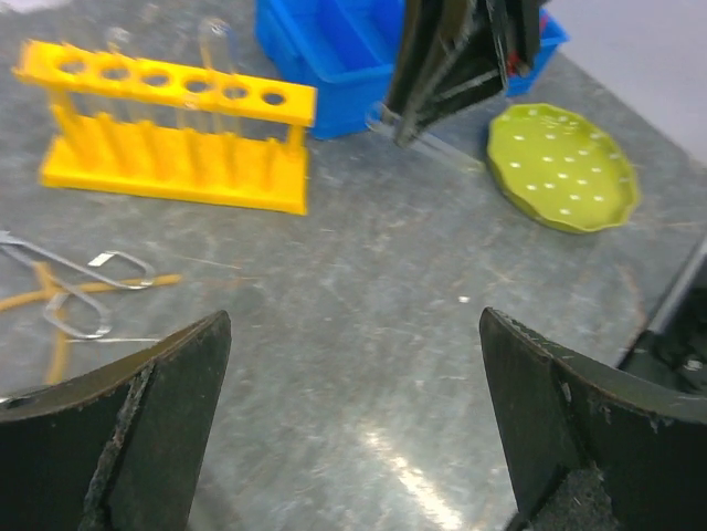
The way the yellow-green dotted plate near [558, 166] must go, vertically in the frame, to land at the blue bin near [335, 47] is up.
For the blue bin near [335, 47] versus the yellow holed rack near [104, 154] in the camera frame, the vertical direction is up.
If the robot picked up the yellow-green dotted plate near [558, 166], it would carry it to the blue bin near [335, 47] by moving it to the left in the frame.
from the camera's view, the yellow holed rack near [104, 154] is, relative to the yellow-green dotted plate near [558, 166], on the left.
